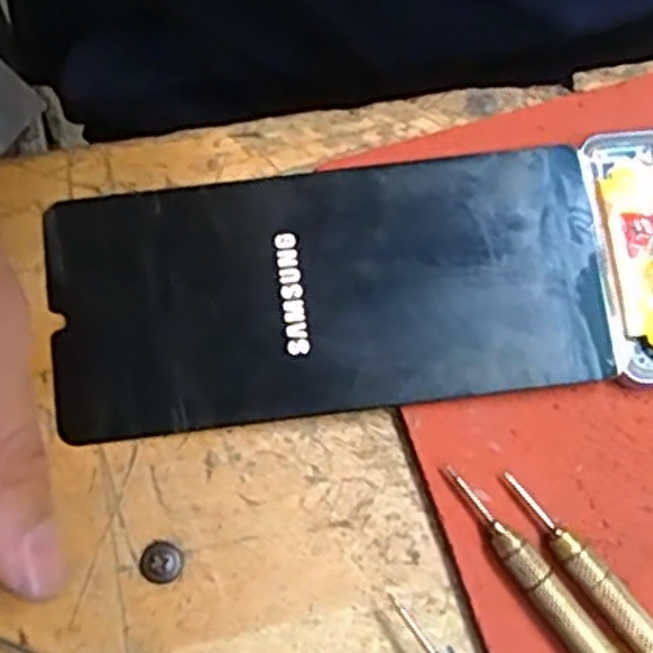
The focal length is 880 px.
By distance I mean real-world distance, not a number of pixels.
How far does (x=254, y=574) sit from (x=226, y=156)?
4.64 inches

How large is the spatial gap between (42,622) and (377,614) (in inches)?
3.37

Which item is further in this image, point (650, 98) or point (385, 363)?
point (650, 98)

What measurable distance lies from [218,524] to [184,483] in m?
0.014

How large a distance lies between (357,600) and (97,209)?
0.419 ft

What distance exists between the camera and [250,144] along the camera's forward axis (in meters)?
0.257

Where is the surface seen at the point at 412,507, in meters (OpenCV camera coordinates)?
(0.023, 0.049, 0.233)

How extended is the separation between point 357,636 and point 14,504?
94 mm

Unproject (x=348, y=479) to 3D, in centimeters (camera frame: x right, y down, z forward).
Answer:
(0.6, 4.1, 23.4)

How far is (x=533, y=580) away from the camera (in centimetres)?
22.0

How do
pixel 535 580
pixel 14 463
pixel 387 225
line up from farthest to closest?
pixel 387 225 → pixel 535 580 → pixel 14 463

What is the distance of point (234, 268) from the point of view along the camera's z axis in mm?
241

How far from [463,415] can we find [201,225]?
0.089m

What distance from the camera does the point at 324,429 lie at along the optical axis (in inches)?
9.37

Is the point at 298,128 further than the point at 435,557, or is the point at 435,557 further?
the point at 298,128

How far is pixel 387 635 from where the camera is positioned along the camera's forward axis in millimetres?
223

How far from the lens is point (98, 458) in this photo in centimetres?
22.9

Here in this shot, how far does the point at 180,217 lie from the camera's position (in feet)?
0.800

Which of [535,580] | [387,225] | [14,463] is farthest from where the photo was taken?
[387,225]

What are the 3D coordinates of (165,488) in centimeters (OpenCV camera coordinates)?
(-4.2, 4.3, 22.9)

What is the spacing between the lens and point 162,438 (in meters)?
0.233

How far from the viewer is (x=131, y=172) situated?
252mm
